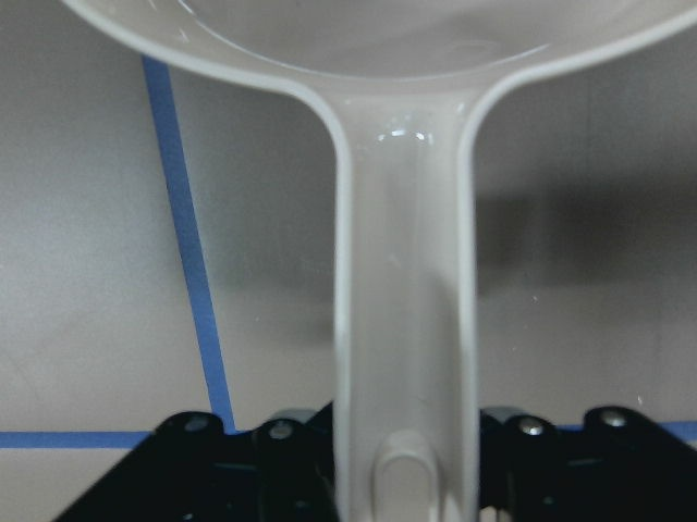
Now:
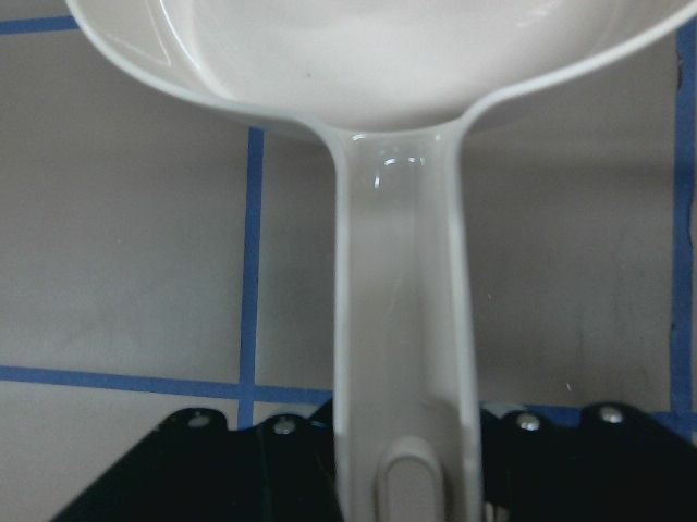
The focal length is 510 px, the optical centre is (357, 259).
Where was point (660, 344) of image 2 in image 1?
out of view
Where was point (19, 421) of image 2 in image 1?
out of view
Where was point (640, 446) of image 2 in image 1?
on the gripper
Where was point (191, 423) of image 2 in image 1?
on the gripper
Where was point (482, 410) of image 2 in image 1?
on the gripper
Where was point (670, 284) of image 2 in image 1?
out of view
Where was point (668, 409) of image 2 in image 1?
out of view
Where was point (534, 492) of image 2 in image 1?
on the gripper
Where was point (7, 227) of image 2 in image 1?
out of view
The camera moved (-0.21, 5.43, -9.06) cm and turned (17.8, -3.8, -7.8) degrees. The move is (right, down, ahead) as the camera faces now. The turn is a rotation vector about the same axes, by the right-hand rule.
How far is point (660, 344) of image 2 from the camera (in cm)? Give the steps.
Match in image 1: out of view, so can't triangulate
Estimated depth ≈ 25.9 cm
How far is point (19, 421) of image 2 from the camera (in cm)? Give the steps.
Match in image 1: out of view, so can't triangulate
Estimated depth ≈ 32.3 cm
